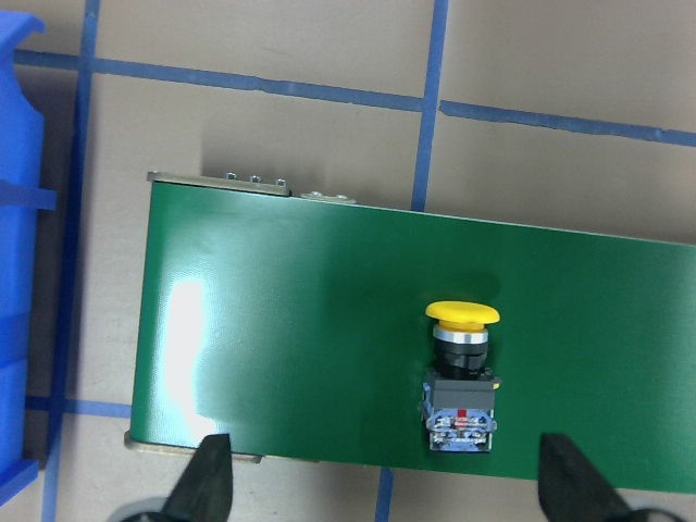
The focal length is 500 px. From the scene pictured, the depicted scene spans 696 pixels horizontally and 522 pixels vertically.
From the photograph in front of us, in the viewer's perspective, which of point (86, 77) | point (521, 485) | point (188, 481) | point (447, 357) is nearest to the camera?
point (188, 481)

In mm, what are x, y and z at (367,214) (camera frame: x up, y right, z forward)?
(28, 9, 289)

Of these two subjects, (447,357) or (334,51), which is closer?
(447,357)

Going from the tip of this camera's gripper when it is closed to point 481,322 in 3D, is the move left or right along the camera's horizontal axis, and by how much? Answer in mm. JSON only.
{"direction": "right", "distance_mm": 61}

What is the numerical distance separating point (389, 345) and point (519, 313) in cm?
7.8

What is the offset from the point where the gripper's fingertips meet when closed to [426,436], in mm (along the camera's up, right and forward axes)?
(-44, 32, 134)

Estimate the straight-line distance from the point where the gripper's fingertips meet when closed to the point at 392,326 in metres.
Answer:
0.134

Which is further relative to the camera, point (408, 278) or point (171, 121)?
point (171, 121)

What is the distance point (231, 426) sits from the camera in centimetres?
29.0

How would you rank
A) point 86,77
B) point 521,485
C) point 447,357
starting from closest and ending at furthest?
point 447,357 → point 86,77 → point 521,485

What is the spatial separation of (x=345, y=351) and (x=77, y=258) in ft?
0.674

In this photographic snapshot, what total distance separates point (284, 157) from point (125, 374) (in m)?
0.191

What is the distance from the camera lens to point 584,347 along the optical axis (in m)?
0.297

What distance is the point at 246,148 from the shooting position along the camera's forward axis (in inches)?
13.98

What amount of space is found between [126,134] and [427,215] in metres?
0.219

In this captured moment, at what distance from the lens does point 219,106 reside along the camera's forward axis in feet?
1.158

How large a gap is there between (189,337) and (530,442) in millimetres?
208

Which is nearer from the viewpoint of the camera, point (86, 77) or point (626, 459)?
point (626, 459)

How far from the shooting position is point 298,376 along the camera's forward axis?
29.1 centimetres

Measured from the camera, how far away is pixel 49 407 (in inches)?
14.07

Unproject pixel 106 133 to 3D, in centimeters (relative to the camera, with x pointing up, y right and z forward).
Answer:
(9.0, -17.0, 35.1)

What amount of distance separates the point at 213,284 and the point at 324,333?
69 mm

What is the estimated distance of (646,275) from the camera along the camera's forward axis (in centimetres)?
29.6

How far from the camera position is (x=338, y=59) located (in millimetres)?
355

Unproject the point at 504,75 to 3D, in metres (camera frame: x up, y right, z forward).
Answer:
(0.134, 0.109, 0.359)

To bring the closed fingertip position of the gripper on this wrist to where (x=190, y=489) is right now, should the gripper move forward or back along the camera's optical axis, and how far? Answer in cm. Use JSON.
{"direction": "back", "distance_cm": 4.5}

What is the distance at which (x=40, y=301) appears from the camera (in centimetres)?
35.4
